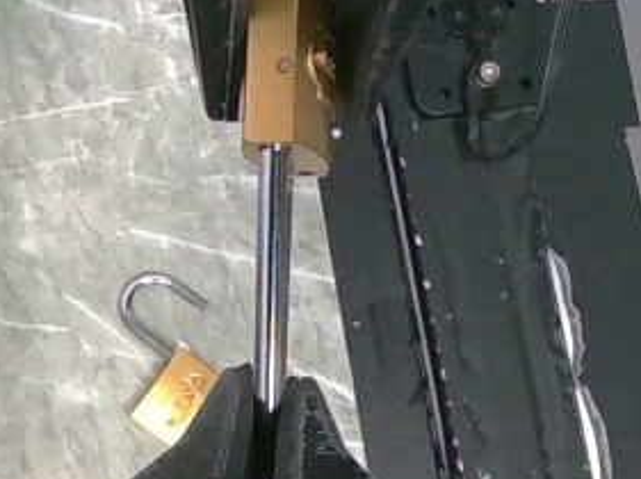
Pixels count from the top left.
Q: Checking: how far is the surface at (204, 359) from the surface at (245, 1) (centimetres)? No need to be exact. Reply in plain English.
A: They're about 28 cm apart.
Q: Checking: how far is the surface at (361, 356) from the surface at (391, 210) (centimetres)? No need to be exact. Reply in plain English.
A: They're about 7 cm apart.
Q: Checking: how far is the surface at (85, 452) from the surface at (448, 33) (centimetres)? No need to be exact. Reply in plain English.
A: They're about 25 cm apart.
